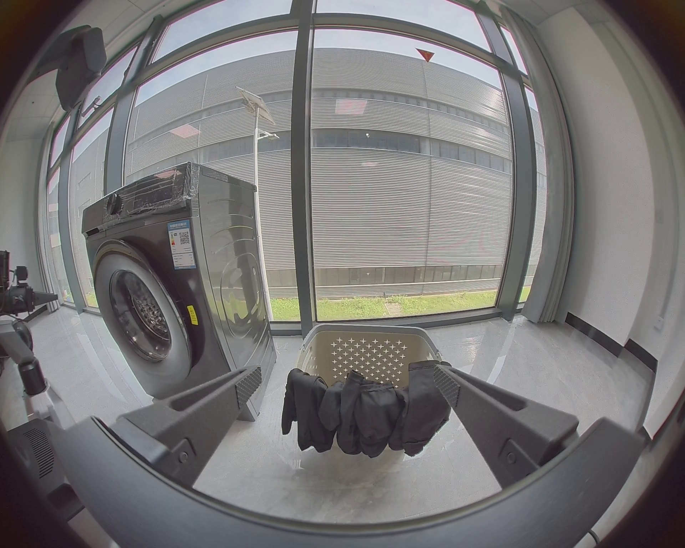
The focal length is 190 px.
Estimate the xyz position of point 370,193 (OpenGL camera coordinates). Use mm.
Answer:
(150, 437, -953)

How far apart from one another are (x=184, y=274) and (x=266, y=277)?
0.701 meters

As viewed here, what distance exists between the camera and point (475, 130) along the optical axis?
0.845m

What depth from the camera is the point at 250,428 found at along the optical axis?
0.511 m

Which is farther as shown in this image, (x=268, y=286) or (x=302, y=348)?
(x=268, y=286)

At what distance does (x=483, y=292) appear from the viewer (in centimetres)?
120.4

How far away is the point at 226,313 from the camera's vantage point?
17.93 inches

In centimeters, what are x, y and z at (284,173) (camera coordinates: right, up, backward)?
(-31.1, 53.4, -88.4)

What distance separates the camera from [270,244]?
993 mm

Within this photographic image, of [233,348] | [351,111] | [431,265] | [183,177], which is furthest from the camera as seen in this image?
[431,265]

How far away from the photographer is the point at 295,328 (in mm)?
1095

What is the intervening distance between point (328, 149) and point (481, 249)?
116.9cm

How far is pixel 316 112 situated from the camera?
78.3 cm

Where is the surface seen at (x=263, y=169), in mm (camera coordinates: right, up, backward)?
(-428, 562, -868)

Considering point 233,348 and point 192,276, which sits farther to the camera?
point 233,348

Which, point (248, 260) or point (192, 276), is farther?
point (248, 260)

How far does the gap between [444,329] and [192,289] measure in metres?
1.319

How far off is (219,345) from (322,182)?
0.871 m

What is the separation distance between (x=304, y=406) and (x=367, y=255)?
84.1cm

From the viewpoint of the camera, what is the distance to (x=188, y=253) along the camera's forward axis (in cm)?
33.8

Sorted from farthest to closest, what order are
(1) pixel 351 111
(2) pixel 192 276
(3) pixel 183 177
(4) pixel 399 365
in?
(1) pixel 351 111 > (4) pixel 399 365 > (2) pixel 192 276 > (3) pixel 183 177

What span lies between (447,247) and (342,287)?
71.4 cm

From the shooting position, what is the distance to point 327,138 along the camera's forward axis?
839 millimetres
